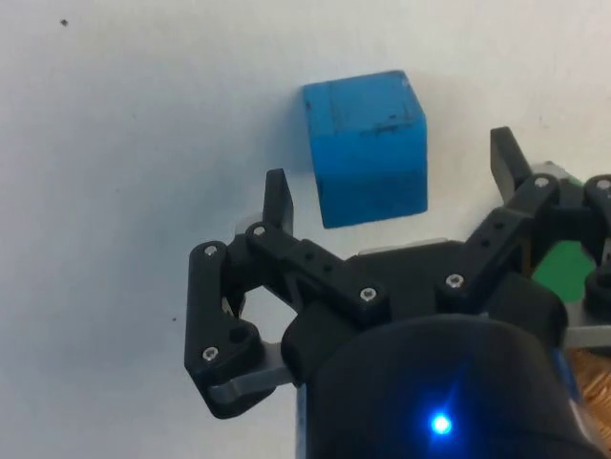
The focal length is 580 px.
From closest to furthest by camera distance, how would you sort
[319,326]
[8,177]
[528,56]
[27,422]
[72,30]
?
[319,326] < [72,30] < [528,56] < [8,177] < [27,422]

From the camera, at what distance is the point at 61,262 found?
33.5 centimetres

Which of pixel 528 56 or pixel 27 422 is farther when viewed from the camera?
pixel 27 422

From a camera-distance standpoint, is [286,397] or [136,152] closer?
[136,152]

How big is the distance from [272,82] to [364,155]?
71mm

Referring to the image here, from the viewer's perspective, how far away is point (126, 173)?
30.3cm

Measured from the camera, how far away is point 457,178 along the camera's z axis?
1.046 ft

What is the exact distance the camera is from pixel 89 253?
0.333 metres

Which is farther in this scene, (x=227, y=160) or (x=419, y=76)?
(x=227, y=160)

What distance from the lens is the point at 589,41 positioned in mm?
277

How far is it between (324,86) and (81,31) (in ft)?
0.361

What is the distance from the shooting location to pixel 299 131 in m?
0.295

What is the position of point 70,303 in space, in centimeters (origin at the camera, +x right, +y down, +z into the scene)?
(-14.4, 3.9, 35.5)

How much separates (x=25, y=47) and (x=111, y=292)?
0.148 metres

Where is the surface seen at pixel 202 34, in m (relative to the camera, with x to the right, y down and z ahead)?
(-0.047, -0.092, 0.262)

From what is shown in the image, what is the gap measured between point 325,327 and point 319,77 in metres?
0.169

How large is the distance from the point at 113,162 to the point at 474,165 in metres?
0.190

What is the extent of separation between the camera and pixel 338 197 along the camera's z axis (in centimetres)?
24.8

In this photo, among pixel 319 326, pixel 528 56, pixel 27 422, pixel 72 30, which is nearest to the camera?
pixel 319 326

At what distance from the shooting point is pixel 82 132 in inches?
11.31

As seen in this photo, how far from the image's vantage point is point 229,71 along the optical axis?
27.3 centimetres

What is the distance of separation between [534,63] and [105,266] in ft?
0.834

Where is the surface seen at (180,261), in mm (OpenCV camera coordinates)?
(-74, 13, 341)
